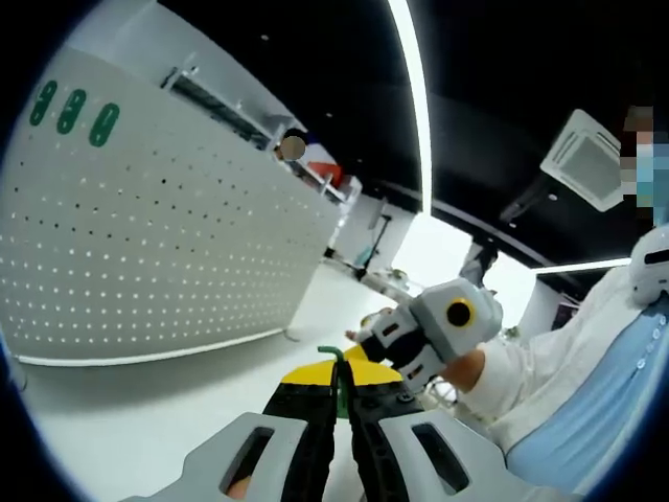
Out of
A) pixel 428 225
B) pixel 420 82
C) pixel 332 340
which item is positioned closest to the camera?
pixel 332 340

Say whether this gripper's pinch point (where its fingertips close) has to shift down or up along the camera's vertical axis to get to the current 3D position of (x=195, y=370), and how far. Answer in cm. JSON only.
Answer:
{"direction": "down", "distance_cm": 14.6}

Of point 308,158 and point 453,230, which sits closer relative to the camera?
point 308,158

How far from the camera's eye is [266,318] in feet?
1.62

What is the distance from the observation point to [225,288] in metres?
0.34

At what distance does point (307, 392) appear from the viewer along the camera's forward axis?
0.07 metres

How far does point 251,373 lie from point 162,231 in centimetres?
30.3

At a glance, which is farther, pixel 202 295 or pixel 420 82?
pixel 420 82

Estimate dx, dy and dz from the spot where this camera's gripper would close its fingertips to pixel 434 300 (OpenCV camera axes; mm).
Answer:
(91, -10, 62)

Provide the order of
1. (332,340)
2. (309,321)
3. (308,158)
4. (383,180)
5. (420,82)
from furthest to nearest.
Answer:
(383,180) → (308,158) → (420,82) → (309,321) → (332,340)

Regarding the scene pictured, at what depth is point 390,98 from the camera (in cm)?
210.6

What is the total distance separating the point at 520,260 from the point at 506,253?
43.1 centimetres

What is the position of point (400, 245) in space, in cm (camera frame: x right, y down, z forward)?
(153.1, -25.5, 522.5)

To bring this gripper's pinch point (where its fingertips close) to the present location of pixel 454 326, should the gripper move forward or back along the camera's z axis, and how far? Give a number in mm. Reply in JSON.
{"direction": "forward", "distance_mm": 48}

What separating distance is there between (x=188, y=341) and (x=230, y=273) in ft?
0.50

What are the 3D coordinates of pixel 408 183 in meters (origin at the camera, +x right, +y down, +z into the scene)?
(1.487, -1.521, 4.345)

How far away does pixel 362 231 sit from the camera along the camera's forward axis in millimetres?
5299

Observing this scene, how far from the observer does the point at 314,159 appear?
13.161 ft

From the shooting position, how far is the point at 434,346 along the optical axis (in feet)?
0.61

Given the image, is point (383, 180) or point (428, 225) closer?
point (383, 180)

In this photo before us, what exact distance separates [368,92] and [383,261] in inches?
151.35

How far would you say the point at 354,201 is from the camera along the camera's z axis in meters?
5.49

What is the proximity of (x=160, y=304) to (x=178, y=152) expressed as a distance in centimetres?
20.9

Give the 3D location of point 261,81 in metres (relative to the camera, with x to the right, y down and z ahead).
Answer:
(-1.029, -2.373, 2.195)

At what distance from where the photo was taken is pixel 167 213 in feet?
0.68

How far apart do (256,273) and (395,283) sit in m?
3.38

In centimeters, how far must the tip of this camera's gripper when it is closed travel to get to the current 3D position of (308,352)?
47.1
